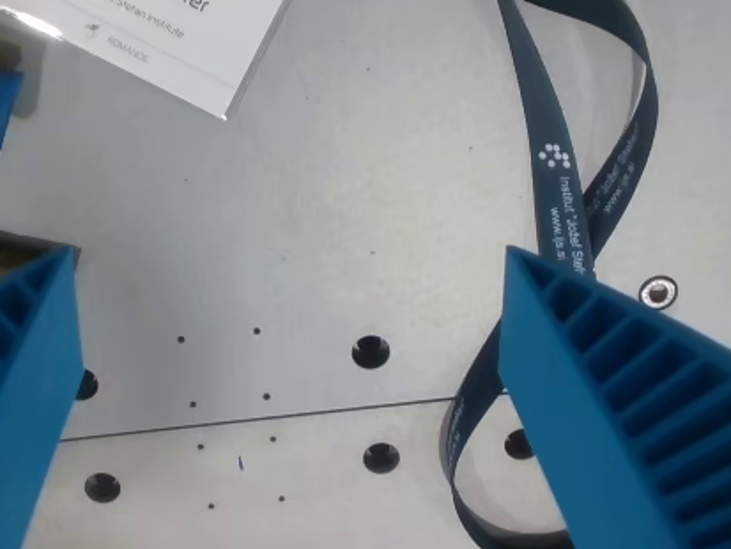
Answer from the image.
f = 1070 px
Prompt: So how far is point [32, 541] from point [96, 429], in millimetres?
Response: About 76 mm.

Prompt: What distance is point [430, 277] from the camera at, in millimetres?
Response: About 494 mm.

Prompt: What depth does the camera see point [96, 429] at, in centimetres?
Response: About 51.7 cm.

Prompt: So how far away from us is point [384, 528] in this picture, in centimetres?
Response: About 55.3 cm.

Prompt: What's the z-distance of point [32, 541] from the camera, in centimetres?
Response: About 54.3 cm.

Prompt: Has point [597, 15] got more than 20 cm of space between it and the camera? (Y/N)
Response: Y.

